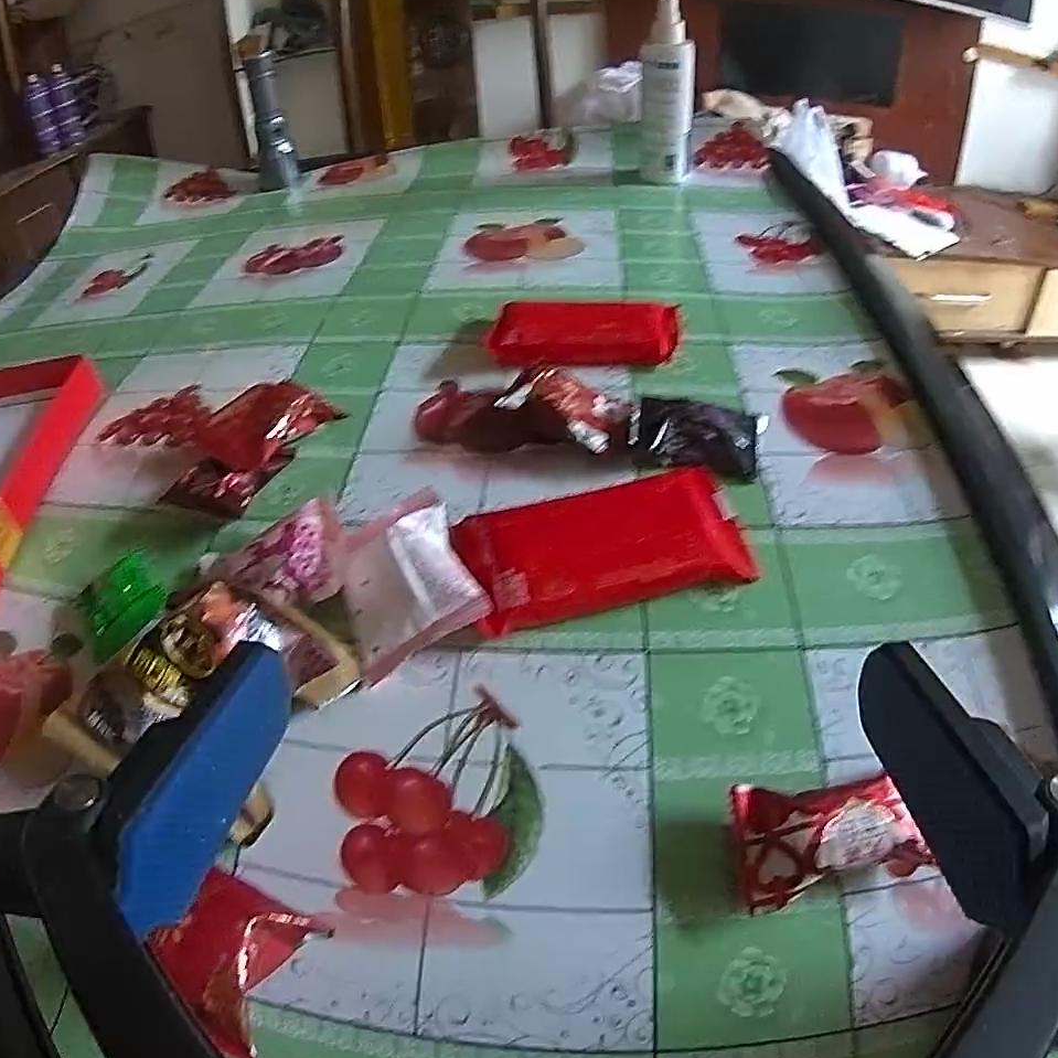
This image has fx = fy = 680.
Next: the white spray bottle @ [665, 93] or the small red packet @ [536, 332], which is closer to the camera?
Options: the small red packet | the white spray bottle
the small red packet
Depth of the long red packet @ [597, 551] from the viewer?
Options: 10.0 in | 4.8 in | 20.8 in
10.0 in
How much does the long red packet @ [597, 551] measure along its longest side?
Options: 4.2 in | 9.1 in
4.2 in
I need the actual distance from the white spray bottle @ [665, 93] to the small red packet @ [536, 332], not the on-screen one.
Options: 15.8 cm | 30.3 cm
30.3 cm
